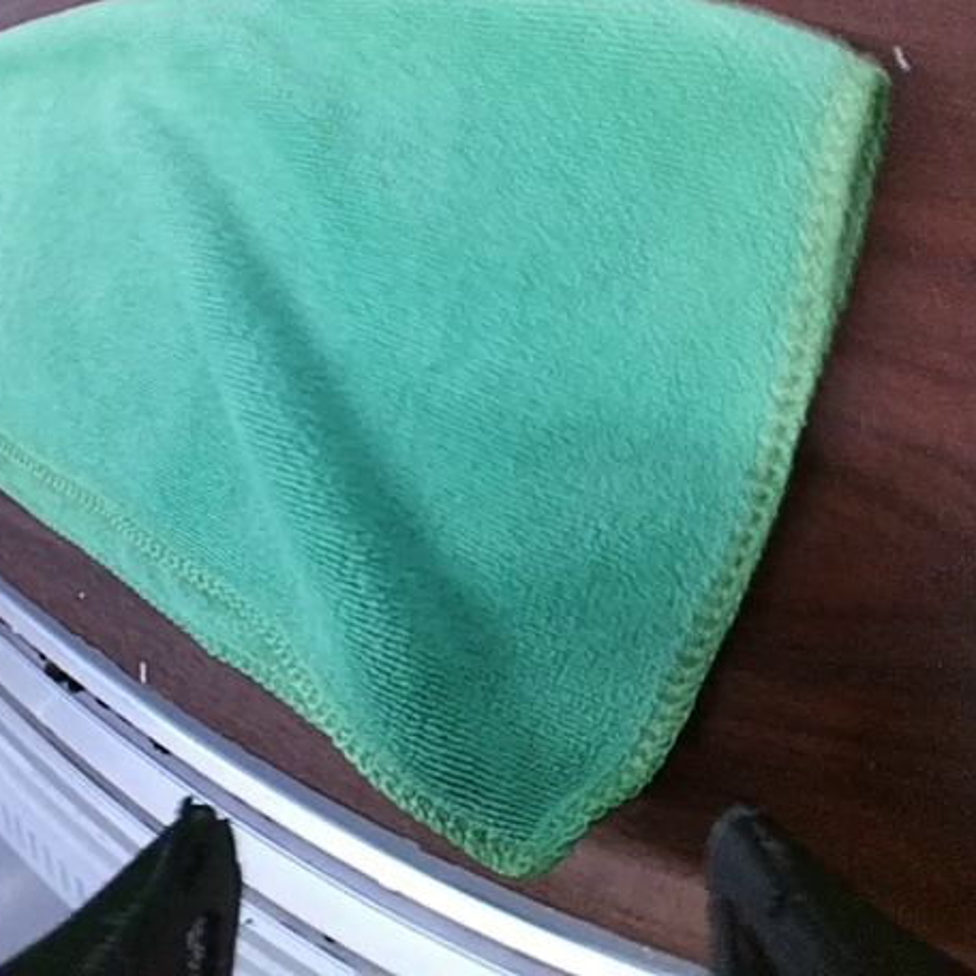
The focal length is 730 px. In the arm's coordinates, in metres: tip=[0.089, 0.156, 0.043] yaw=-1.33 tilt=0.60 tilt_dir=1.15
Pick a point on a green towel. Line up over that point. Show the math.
Green towel: at (388, 311)
Where the gripper would land: (547, 764)
Error right in the image ≈ -0.031 m
Error up in the image ≈ 0.080 m
Image right, in the arm's axes = (cos(yaw), sin(yaw)) = (cos(-1.33), sin(-1.33)) = (0.238, -0.971)
Image up, in the arm's axes = (-sin(yaw), cos(yaw)) = (0.971, 0.238)
Move = error right · image right + error up · image up = -0.031 · (0.238, -0.971) + 0.080 · (0.971, 0.238) = (0.070, 0.049) m
Goal = tip + move = (0.089, 0.156) + (0.070, 0.049) = (0.159, 0.205) m
Distance to move = √(0.070² + 0.049²) = 0.085 m
Lined up already (within 0.02 m)? 0.085 ≥ 0.02, so no
